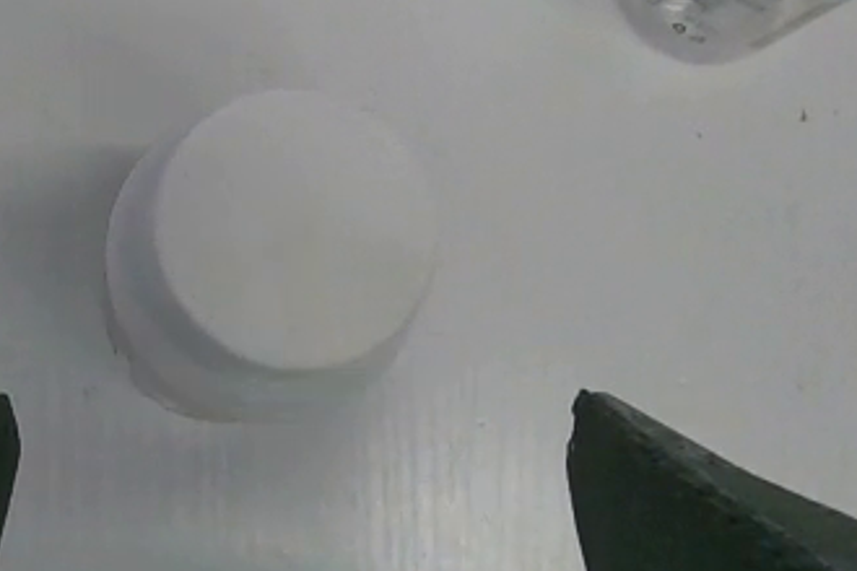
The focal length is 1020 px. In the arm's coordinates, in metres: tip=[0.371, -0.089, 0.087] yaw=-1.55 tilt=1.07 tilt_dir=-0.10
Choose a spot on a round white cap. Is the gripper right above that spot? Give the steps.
Round white cap: pixel (273, 242)
Spot straight below the gripper: (284, 416)
Offset right in the picture ≈ -0.006 m
Offset up in the picture ≈ 0.022 m
Picture right, in the arm's axes = (cos(yaw), sin(yaw)) = (cos(-1.55), sin(-1.55)) = (0.021, -1.000)
Picture up, in the arm's axes = (-sin(yaw), cos(yaw)) = (1.000, 0.021)
Move = offset right * picture right + offset up * picture up = -0.006 * (0.021, -1.000) + 0.022 * (1.000, 0.021) = (0.022, 0.006) m
New position = tip + move = (0.371, -0.089) + (0.022, 0.006) = (0.393, -0.083) m
Distance to move = sqrt(0.022^2 + 0.006^2) = 0.023 m
Lined up (within 0.02 m)? 0.023 >= 0.02, so no
